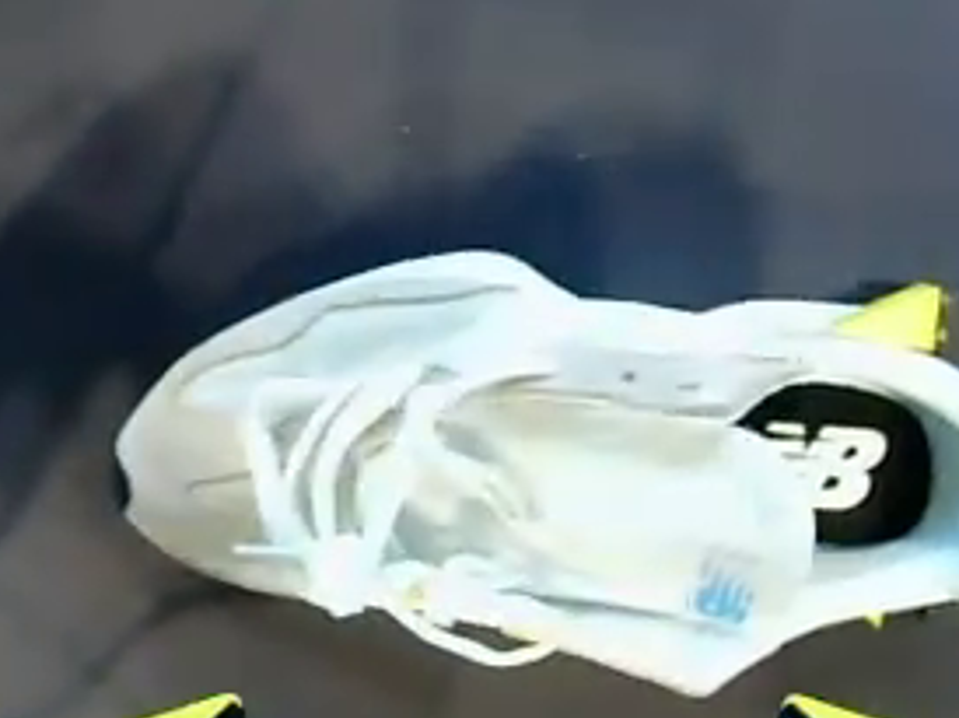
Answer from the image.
If you extend the line from the shoe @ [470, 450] through the tongue beyond the tongue, does it keep heading right or left horizontally? Right.
Which sideways nudge to the insole is the risky one with the tongue nearby, right or left from the camera's view? Left.
With x counting up from the image's left edge, would assigning the insole's x to the shoe by mistake give an x that is too small or too large? Too large.
